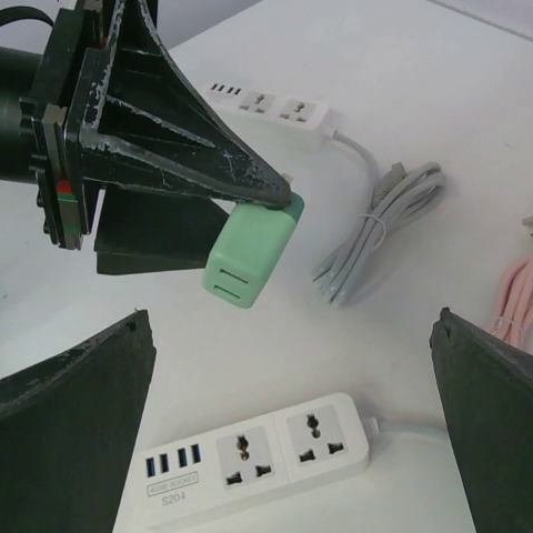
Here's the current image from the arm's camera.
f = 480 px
Query: Comparing the white power strip near (x=292, y=450) with the mint-green USB plug near (x=257, y=233), is it an error to call the white power strip near (x=292, y=450) the smaller one?
Result: Yes.
Query: Would making a life-size cutout of the white power strip near (x=292, y=450) as large as the mint-green USB plug near (x=257, y=233) really is require scaling it down?
Result: Yes.
Query: A robot must reject the incorrect claim about distance to the camera. Which does it reject: the mint-green USB plug near (x=257, y=233) is nearer or the white power strip near (x=292, y=450) is nearer?
Result: The white power strip is nearer.
